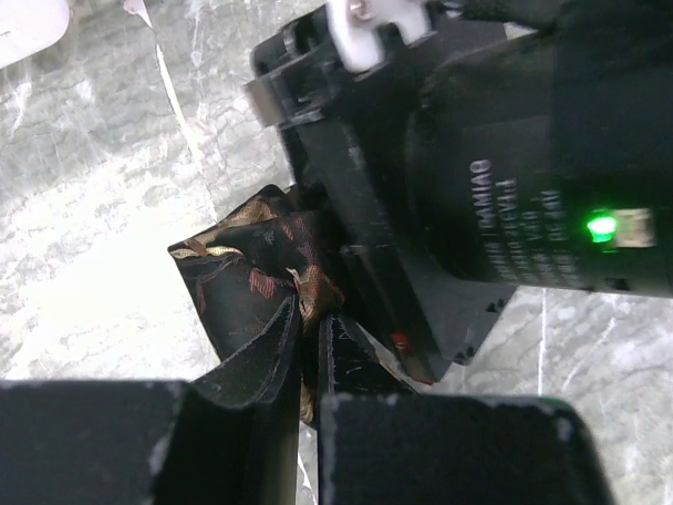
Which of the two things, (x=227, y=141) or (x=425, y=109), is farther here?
(x=227, y=141)

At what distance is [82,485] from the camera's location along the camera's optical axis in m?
0.029

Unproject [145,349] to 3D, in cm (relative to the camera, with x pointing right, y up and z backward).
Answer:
(-9.0, -4.6, -20.2)

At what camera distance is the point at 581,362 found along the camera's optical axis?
8.78 inches

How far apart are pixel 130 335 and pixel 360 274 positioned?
0.142 metres

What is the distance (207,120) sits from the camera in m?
0.206

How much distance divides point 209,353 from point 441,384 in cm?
11.5

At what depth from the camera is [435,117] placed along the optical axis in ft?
0.298

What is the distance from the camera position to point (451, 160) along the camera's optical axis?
8.7cm

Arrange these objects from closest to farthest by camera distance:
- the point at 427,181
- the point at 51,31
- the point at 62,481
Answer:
the point at 62,481 < the point at 427,181 < the point at 51,31

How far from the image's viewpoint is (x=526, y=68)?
0.258 ft

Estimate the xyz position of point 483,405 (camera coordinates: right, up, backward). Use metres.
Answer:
(0.011, -0.012, -0.033)

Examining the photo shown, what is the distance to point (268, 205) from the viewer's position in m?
0.148

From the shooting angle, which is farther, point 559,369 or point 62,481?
point 559,369

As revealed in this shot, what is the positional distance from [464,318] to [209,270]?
3.34 inches

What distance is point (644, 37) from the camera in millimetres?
65

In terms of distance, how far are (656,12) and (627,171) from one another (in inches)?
0.94

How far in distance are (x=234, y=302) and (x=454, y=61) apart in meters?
0.096

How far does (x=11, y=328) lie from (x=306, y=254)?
0.161 metres

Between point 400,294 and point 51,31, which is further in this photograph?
point 51,31

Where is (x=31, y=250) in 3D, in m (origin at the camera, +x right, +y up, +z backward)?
(-0.142, 0.001, -0.198)

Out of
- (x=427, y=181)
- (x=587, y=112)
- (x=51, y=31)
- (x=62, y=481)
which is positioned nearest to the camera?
(x=62, y=481)

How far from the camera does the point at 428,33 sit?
97mm
